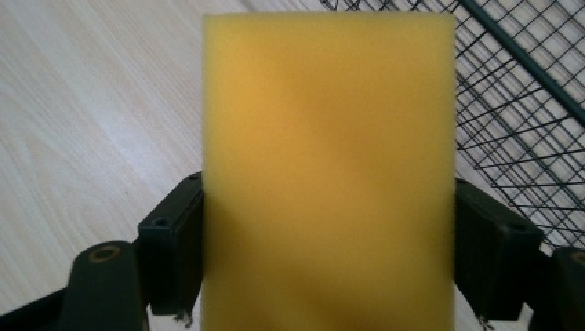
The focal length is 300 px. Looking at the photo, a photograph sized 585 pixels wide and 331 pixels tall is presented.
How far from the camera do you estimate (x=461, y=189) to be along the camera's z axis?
0.267ft

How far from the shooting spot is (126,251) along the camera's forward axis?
64 millimetres

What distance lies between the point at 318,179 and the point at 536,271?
0.168 feet

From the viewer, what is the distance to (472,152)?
0.169m

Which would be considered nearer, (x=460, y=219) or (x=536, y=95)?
(x=460, y=219)

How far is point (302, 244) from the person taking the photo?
0.076 meters

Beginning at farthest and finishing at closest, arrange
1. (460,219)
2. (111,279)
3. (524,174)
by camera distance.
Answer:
1. (524,174)
2. (460,219)
3. (111,279)

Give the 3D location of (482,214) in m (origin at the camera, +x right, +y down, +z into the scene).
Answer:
(0.045, 0.012, 0.070)

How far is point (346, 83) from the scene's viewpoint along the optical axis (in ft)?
0.236

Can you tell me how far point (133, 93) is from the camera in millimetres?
179

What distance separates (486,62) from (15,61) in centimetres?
28.1

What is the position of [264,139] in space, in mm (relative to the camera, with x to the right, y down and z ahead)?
(-7, -6, 74)

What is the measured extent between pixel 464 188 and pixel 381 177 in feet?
0.088

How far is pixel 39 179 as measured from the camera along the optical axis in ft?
0.570

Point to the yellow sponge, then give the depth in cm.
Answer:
(329, 171), 7.4 cm

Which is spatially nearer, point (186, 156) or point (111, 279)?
point (111, 279)

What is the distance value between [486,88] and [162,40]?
0.636ft

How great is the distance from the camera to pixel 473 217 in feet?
0.238
